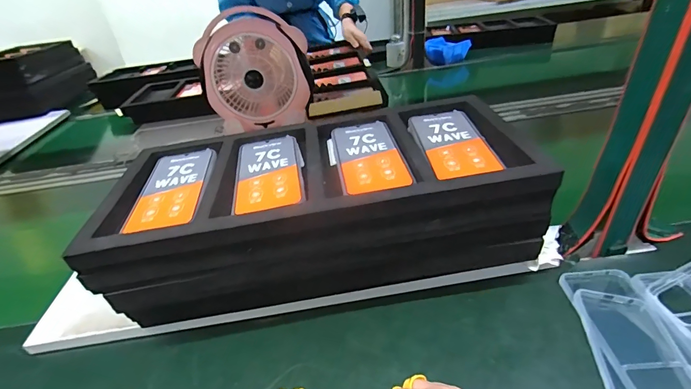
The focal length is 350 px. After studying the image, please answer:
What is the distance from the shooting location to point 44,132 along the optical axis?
1109 millimetres

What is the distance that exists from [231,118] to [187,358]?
57.3 cm

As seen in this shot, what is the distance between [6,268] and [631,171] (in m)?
1.640

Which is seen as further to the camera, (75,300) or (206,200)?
(75,300)

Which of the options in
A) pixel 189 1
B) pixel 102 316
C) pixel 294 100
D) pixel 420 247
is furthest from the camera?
pixel 189 1

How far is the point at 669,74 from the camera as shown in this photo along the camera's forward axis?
0.331 meters

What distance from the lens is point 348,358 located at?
0.392 m

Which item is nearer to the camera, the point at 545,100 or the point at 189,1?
the point at 545,100

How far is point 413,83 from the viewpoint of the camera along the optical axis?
4.294 feet

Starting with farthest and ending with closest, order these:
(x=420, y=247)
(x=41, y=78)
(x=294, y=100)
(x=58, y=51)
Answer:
(x=58, y=51) > (x=41, y=78) > (x=294, y=100) > (x=420, y=247)

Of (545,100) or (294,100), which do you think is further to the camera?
(545,100)

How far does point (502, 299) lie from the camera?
0.434 m

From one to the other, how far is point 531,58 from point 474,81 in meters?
0.215

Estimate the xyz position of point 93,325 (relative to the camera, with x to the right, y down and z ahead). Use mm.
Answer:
(-325, 168, 456)

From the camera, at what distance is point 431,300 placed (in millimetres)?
447

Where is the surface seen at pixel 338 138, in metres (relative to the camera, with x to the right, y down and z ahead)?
(-0.010, -0.074, 0.473)

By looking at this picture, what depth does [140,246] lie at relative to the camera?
0.336m

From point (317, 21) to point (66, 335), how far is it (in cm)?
137.4

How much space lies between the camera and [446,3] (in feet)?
6.890

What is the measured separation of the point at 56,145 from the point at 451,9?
6.351 feet

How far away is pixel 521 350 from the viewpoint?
0.382 m

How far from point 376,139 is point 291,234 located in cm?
18.1

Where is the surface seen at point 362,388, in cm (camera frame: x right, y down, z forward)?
(1.8, 20.2, 36.9)
